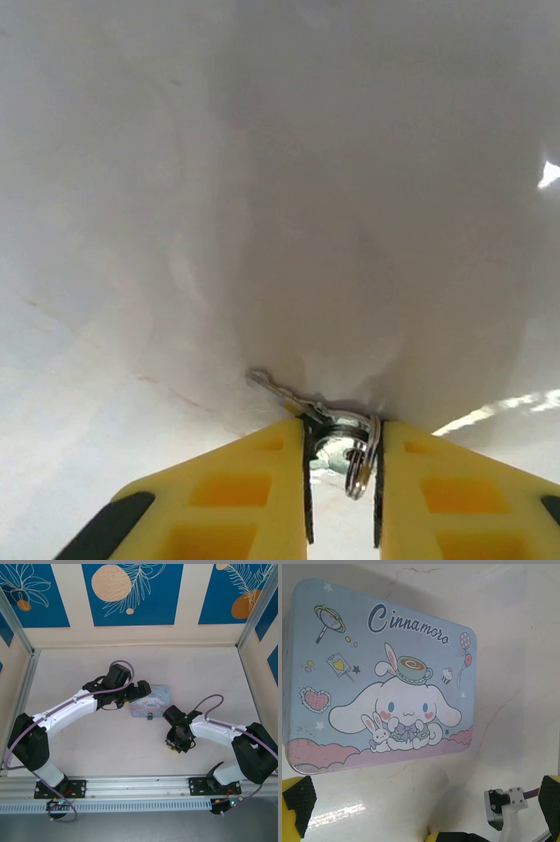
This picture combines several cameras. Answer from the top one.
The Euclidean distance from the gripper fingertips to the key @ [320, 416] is 0.4in.
